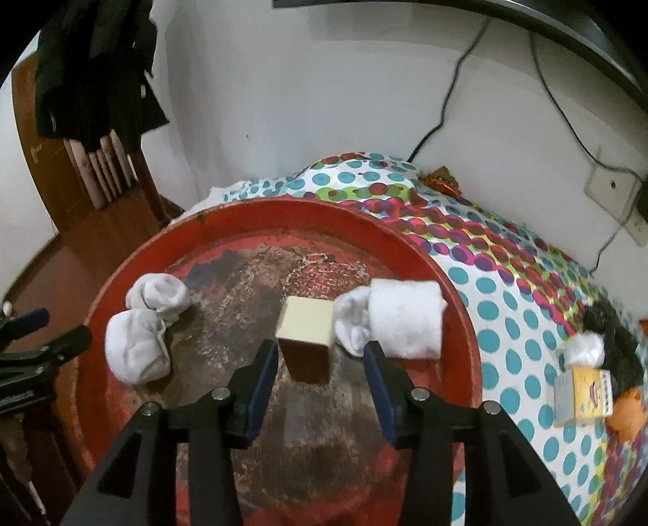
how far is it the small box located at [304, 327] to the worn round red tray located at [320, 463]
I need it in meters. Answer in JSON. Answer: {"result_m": 0.093}
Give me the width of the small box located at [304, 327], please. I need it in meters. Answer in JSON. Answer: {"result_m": 0.029}
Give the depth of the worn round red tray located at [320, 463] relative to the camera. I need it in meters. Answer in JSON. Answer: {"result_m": 0.129}
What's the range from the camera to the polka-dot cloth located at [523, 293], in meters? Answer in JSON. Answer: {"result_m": 0.214}
